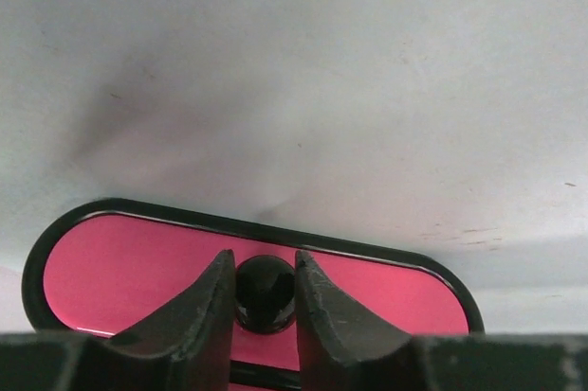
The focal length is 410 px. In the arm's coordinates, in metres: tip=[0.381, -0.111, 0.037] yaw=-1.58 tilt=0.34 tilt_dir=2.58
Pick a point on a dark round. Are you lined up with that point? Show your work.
Dark round: pixel (266, 273)
Spot straight below the gripper: (265, 254)
Gap right in the picture ≈ 0.001 m
Gap up in the picture ≈ 0.000 m
Picture right, in the arm's axes = (cos(yaw), sin(yaw)) = (cos(-1.58), sin(-1.58)) = (-0.009, -1.000)
Picture up, in the arm's axes = (-sin(yaw), cos(yaw)) = (1.000, -0.009)
Move = gap right · picture right + gap up · picture up = 0.001 · (-0.009, -1.000) + 0.000 · (1.000, -0.009) = (0.000, -0.001) m
Goal = tip + move = (0.381, -0.111) + (0.000, -0.001) = (0.381, -0.112) m
Length of the move = √(0.000² + (-0.001)²) = 0.001 m
Lined up (within 0.02 m)? 0.001 < 0.02, so yes
